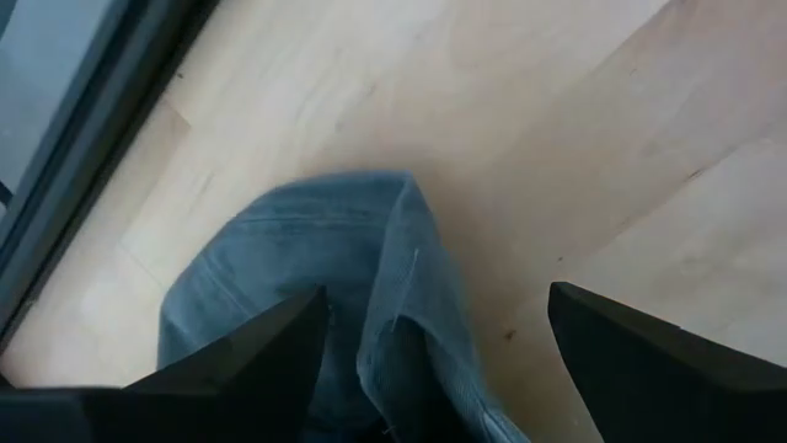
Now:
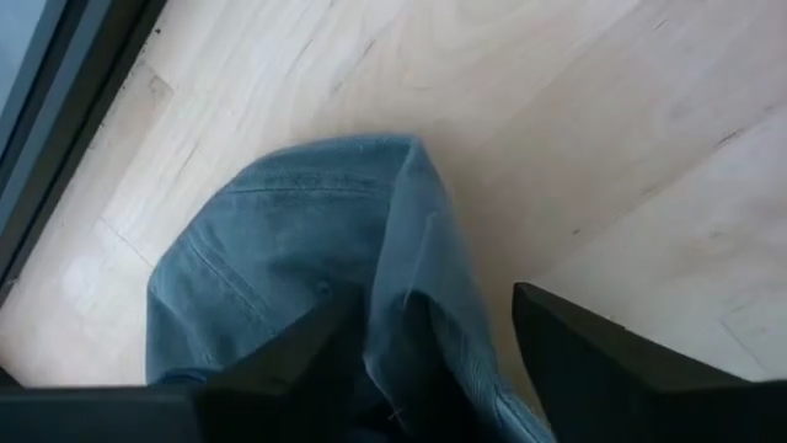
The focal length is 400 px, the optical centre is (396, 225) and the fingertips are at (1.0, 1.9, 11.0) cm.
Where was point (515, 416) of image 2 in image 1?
[501, 430]
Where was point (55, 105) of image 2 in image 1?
[85, 141]
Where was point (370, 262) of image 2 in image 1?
[368, 286]
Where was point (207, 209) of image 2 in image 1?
[220, 236]
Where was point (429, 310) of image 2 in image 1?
[423, 333]
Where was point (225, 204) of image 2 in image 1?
[238, 232]
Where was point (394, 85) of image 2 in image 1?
[393, 124]
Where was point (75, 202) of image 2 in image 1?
[96, 228]
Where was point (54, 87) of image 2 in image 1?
[85, 126]
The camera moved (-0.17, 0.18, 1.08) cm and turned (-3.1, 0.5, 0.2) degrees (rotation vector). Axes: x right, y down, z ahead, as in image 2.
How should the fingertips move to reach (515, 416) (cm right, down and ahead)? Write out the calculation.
Match in image 1: (501, 430)
Lens distortion: small
Corrected for the turn = (501, 430) rotated by (3.1, -0.5, -0.2) degrees = (495, 403)
Disparity in x = 495 - 515 = -20 px
Pixels from centre = 495 - 396 = 99 px
Depth = (focal length * move right - pixels from centre * move ahead) / disparity = (400 * (-0.17) - 99 * 1.08) / (-20) = (-68 - 106.92) / (-20) = -174.92 / (-20) = 8.7 cm
Right of the camera = (x - centre x) * depth / focal length = (515 - 396) * 8.7 / 400 = 2.6 cm
Down from the camera = (y - centre y) * depth / focal length = (416 - 225) * 8.7 / 400 = 4.2 cm
Offset = (right, down, depth) - fingertips = (2.6, 4.2, 8.7) - (1.0, 1.9, 11.0) = (1.6, 2.3, -2.3) cm
Is that point where the fingertips would close? maybe
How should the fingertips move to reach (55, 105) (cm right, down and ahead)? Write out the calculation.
Match in image 1: (85, 141)
Lens distortion: small
Corrected for the turn = (85, 141) rotated by (3.1, -0.5, -0.2) degrees = (75, 119)
Disparity in x = 75 - 55 = 20 px
Pixels from centre = 75 - 396 = -321 px
Depth = (focal length * move right - pixels from centre * move ahead) / disparity = (400 * (-0.17) - (-321) * 1.08) / 20 = (-68 - (-346.68)) / 20 = 278.68 / 20 = 13.9 cm
Right of the camera ~ -12.0 cm
Down from the camera ~ -4.2 cm
Offset = (right, down, depth) - fingertips = (-12.0, -4.2, 13.9) - (1.0, 1.9, 11.0) = (-13.0, -6.1, 2.9) cm
Is that point where the fingertips would close? no
